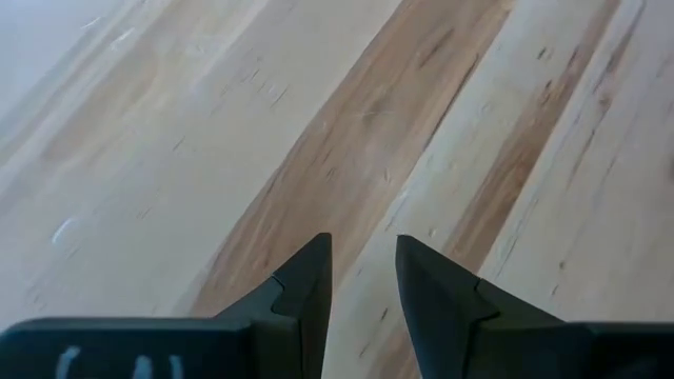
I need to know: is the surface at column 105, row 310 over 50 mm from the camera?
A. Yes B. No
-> A
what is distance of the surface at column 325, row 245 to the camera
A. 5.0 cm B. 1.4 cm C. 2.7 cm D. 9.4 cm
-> D
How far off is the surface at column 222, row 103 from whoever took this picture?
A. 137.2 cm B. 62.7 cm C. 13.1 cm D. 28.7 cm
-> C
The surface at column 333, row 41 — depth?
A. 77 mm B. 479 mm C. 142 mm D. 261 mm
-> C
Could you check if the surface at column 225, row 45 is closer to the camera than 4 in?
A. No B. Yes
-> A
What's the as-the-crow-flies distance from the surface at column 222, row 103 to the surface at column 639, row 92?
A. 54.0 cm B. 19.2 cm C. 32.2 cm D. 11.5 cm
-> B
